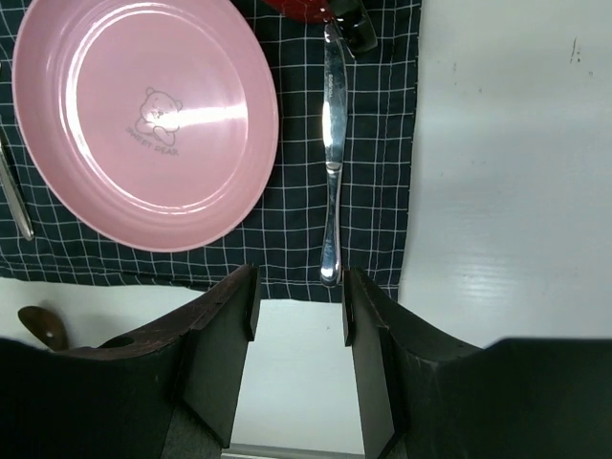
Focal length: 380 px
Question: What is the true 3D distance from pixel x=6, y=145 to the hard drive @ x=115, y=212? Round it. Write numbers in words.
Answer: not in the image

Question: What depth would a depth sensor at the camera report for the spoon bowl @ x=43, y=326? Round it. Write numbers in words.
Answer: thirty-five centimetres

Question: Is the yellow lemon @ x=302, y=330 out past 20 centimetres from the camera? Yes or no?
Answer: no yellow lemon in this image

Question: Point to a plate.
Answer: x=144, y=119

